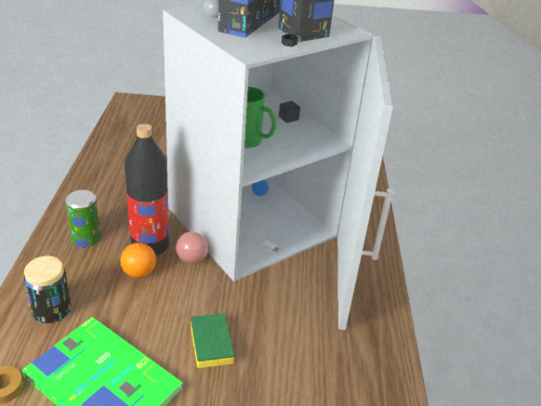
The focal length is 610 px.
Relative to the book near column 103, row 384, how far back does the can near column 83, row 218 sit?
Answer: ~0.25 m
Relative to the ball near column 212, row 6, how far back does the surface at column 278, row 188 sit?
Answer: ~0.44 m
Relative to the jar near column 47, row 289, how far back does the surface at column 159, row 219 sit?
Answer: ~0.19 m
Relative to the surface at column 129, row 373, how far back does the surface at column 324, row 274 sit?
Answer: ~0.27 m
Measure how far the jar near column 47, row 289 and the can near column 83, row 218 are from each other.
Answer: ~0.23 m
Camera distance of the surface at column 252, row 162?
Answer: ~1.24 m
What is the distance between the camera and the surface at column 70, row 309?
Answer: ~1.21 m
If you measured straight from the book near column 103, row 384 to the ball near column 212, row 6 with a ruler, what would you get?
Answer: ~0.73 m
